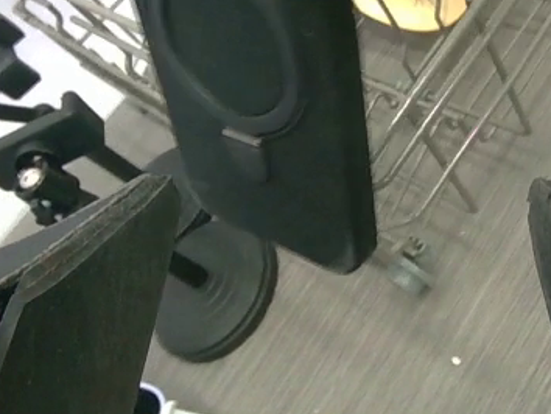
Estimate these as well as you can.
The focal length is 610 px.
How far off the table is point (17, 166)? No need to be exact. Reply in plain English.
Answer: Measured up from the table, point (17, 166) is at 18 cm.
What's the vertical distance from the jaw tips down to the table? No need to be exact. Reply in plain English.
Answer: To bring its tips level with the table, the hand must descend 24 cm.
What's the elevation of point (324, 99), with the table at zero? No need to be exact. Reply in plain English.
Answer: Point (324, 99) is 25 cm above the table.
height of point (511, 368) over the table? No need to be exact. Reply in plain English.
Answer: Relative to the table, the height of point (511, 368) is 0 cm.
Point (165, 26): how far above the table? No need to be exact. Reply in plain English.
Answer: Point (165, 26) is 27 cm above the table.
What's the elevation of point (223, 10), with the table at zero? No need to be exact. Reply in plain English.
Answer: Point (223, 10) is 27 cm above the table.
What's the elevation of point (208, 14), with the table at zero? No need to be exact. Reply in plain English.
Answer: Measured up from the table, point (208, 14) is at 27 cm.
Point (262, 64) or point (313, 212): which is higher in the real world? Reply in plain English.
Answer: Of point (262, 64) and point (313, 212), point (262, 64) is higher.
